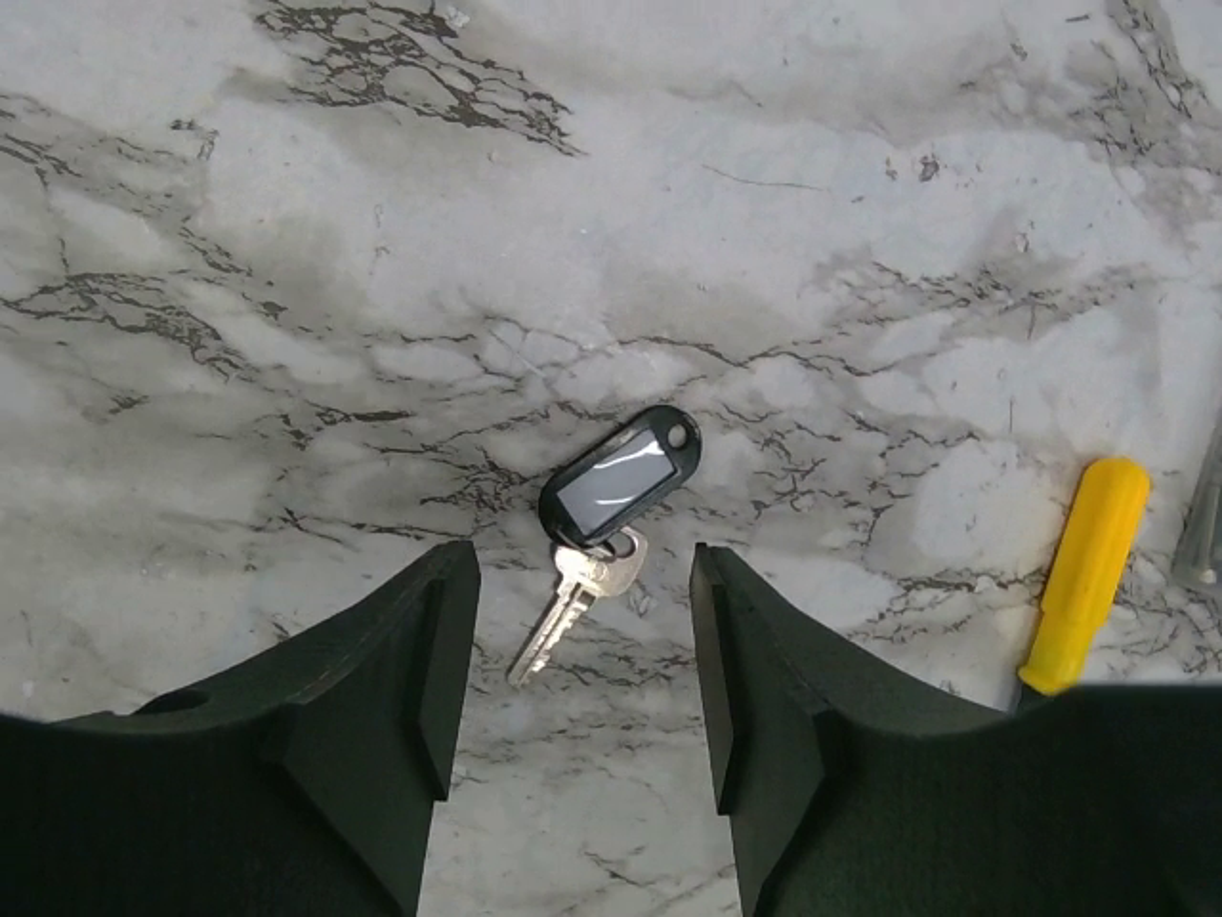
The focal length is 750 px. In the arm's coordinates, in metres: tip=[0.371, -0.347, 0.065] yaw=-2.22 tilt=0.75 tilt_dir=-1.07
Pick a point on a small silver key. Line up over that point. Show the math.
Small silver key: at (592, 577)
Spot straight below the gripper: (526, 507)
Offset right in the image ≈ 0.017 m
Offset up in the image ≈ -0.021 m
Image right, in the arm's axes = (cos(yaw), sin(yaw)) = (cos(-2.22), sin(-2.22)) = (-0.605, -0.797)
Image up, in the arm's axes = (-sin(yaw), cos(yaw)) = (0.797, -0.605)
Move = offset right × image right + offset up × image up = 0.017 × (-0.605, -0.797) + (-0.021) × (0.797, -0.605) = (-0.027, -0.001) m
Goal = tip + move = (0.371, -0.347) + (-0.027, -0.001) = (0.344, -0.348) m
Distance to move = √((-0.027)² + (-0.001)²) = 0.027 m
Lined up before the move (within 0.02 m)? 0.027 ≥ 0.02, so no
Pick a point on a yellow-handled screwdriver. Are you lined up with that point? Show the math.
Yellow-handled screwdriver: at (1114, 491)
Spot straight below the gripper: (526, 507)
Offset right in the image ≈ 0.191 m
Offset up in the image ≈ -0.009 m (measured parallel to the ground, though from here the point appears above the landing spot)
Image right, in the arm's axes = (cos(yaw), sin(yaw)) = (cos(-2.22), sin(-2.22)) = (-0.605, -0.797)
Image up, in the arm's axes = (-sin(yaw), cos(yaw)) = (0.797, -0.605)
Move = offset right × image right + offset up × image up = 0.191 × (-0.605, -0.797) + (-0.009) × (0.797, -0.605) = (-0.123, -0.147) m
Goal = tip + move = (0.371, -0.347) + (-0.123, -0.147) = (0.248, -0.494) m
Distance to move = √((-0.123)² + (-0.147)²) = 0.192 m
Lined up (within 0.02 m)? 0.192 ≥ 0.02, so no
